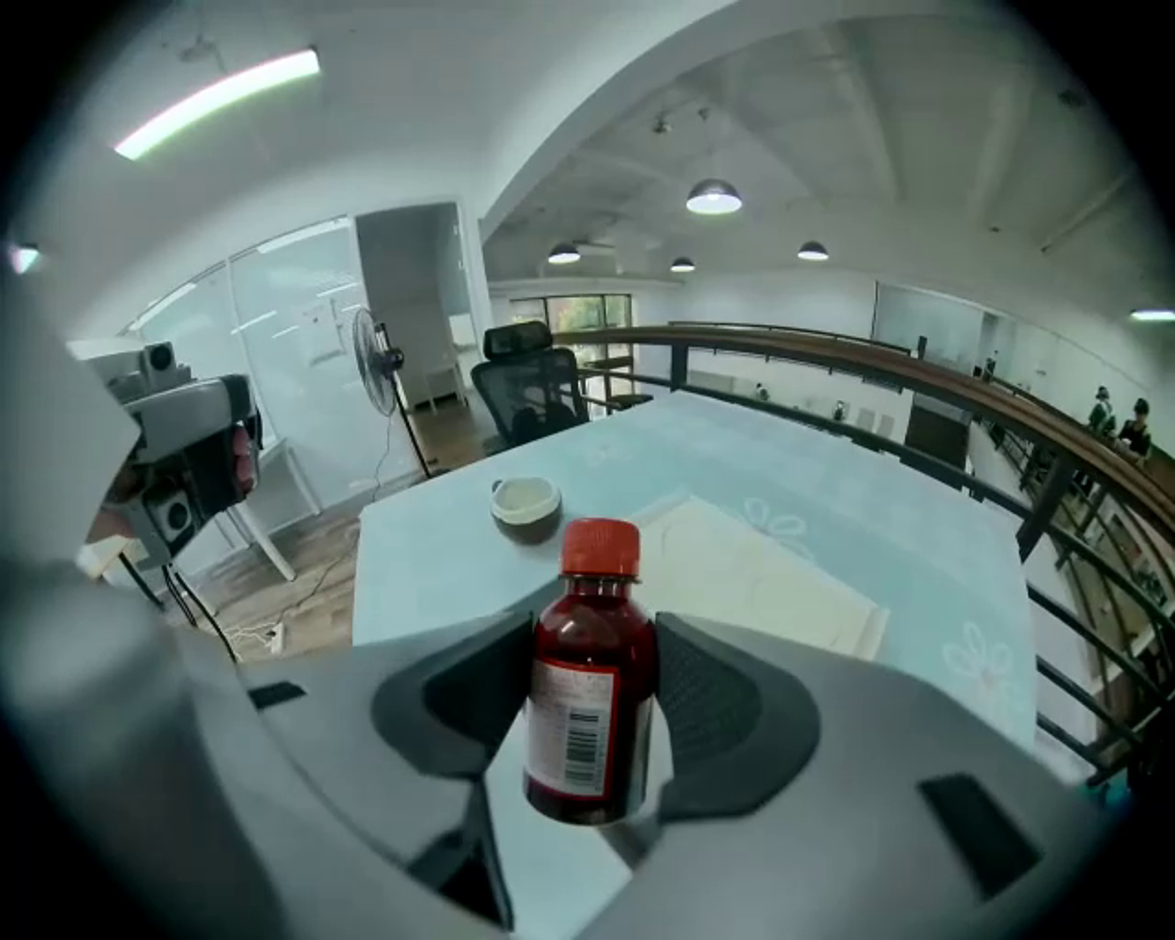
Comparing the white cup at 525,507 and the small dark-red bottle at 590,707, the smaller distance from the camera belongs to the small dark-red bottle.
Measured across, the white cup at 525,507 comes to 3.7 in.
